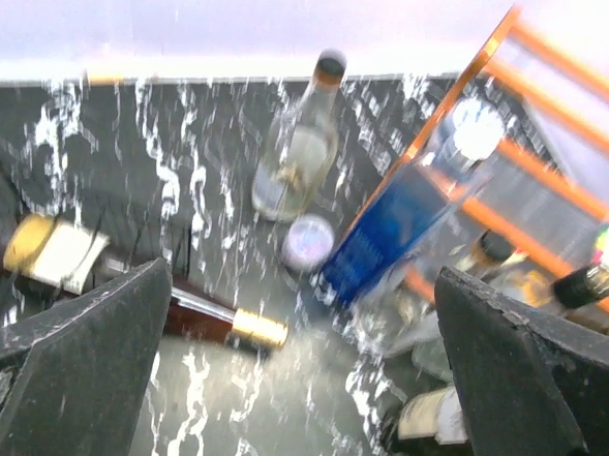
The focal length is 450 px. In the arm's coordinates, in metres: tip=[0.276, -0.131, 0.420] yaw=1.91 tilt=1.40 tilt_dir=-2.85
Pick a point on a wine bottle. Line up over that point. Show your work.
Wine bottle: pixel (60, 254)
Going straight down, the gripper lands at: (203, 403)
Error right in the image ≈ -0.164 m
Error up in the image ≈ 0.126 m
Image right, in the arm's axes = (cos(yaw), sin(yaw)) = (cos(1.91), sin(1.91)) = (-0.333, 0.943)
Image up, in the arm's axes = (-sin(yaw), cos(yaw)) = (-0.943, -0.333)
Move = error right × image right + error up × image up = -0.164 × (-0.333, 0.943) + 0.126 × (-0.943, -0.333) = (-0.064, -0.197) m
New position = tip + move = (0.276, -0.131) + (-0.064, -0.197) = (0.212, -0.328) m
Length of the move = √((-0.064)² + (-0.197)²) = 0.207 m
Lined up before moving (within 0.02 m)? 0.207 ≥ 0.02, so no
